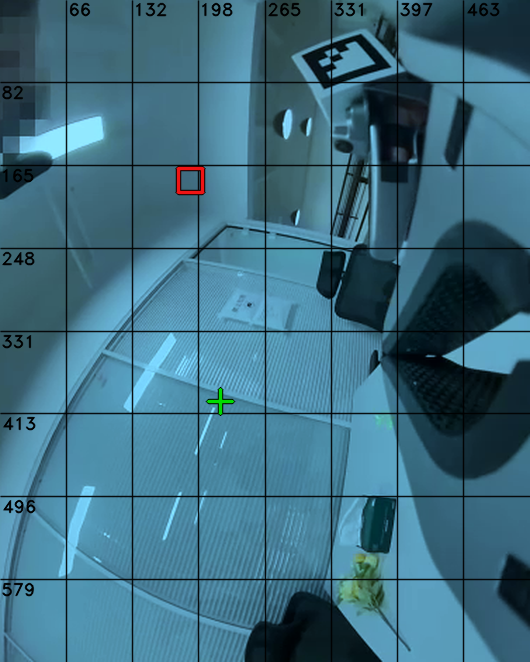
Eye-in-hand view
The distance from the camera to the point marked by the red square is 92.9 inches.
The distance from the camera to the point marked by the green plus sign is 42.9 inches.
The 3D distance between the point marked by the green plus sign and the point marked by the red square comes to 105.2 inches.
